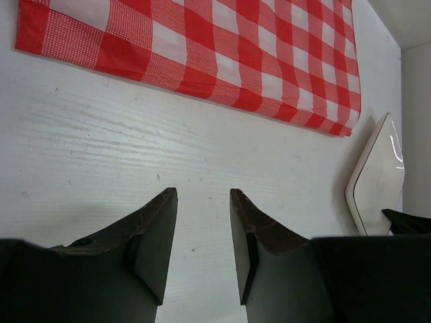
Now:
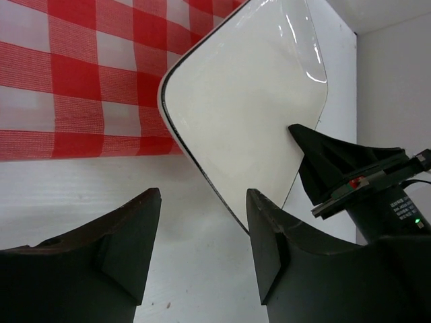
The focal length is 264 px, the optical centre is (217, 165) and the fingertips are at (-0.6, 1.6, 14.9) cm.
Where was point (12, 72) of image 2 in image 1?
[162, 14]
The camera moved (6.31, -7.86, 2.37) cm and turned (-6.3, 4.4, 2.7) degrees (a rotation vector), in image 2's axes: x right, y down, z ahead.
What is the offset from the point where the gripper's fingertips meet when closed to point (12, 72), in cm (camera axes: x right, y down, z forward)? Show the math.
Match in image 1: (162, 14)
Lens distortion: small
Corrected for the turn = (162, 14) rotated by (6.3, -4.4, -2.7) degrees = (127, -28)
Parallax in x = 127 - 12 = 115 px
Pixels from centre = 127 - 217 = -90 px
Depth = (focal length * move right - pixels from centre * move ahead) / parallax = (264 * 6.31 - (-90) * 2.37) / 115 = (1665.84 - (-213.3)) / 115 = 1879.14 / 115 = 16.3 cm
Right of the camera: about -12.8 cm
Down from the camera: about -5.8 cm
Offset = (right, down, depth) - fingertips = (-12.8, -5.8, 16.3) - (-0.6, 1.6, 14.9) = (-12.2, -7.4, 1.4) cm
Would closing now pinch that exact spot? no
